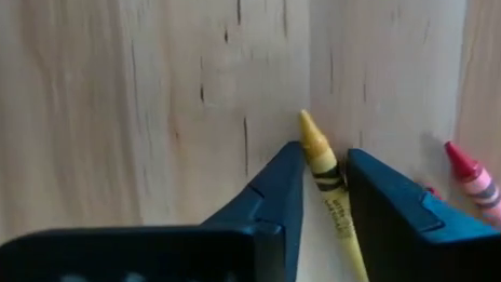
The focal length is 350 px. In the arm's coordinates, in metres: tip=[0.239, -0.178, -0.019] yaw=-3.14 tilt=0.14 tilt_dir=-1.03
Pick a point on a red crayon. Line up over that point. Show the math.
Red crayon: at (473, 179)
Where the gripper would land: (333, 160)
Gap right in the picture ≈ 0.036 m
Gap up in the picture ≈ 0.002 m
Picture right, in the arm's axes = (cos(yaw), sin(yaw)) = (cos(-3.14), sin(-3.14)) = (-1.000, -0.002)
Picture up, in the arm's axes = (-sin(yaw), cos(yaw)) = (0.002, -1.000)
Move = gap right × picture right + gap up × picture up = 0.036 × (-1.000, -0.002) + 0.002 × (0.002, -1.000) = (-0.036, -0.002) m
Target = tip + move = (0.239, -0.178) + (-0.036, -0.002) = (0.203, -0.180) m
Length of the move = √((-0.036)² + (-0.002)²) = 0.036 m
Lined up before moving (within 0.02 m)? 0.036 ≥ 0.02, so no
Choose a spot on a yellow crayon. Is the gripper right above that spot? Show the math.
Yellow crayon: at (327, 189)
Where the gripper would land: (333, 160)
Gap right in the picture ≈ -0.002 m
Gap up in the picture ≈ -0.004 m
Picture right, in the arm's axes = (cos(yaw), sin(yaw)) = (cos(-3.14), sin(-3.14)) = (-1.000, -0.002)
Picture up, in the arm's axes = (-sin(yaw), cos(yaw)) = (0.002, -1.000)
Move = gap right × picture right + gap up × picture up = -0.002 × (-1.000, -0.002) + (-0.004) × (0.002, -1.000) = (0.002, 0.004) m
Target = tip + move = (0.239, -0.178) + (0.002, 0.004) = (0.241, -0.174) m
Length of the move = √(0.002² + 0.004²) = 0.004 m
Lined up (within 0.02 m)? 0.004 < 0.02, so yes
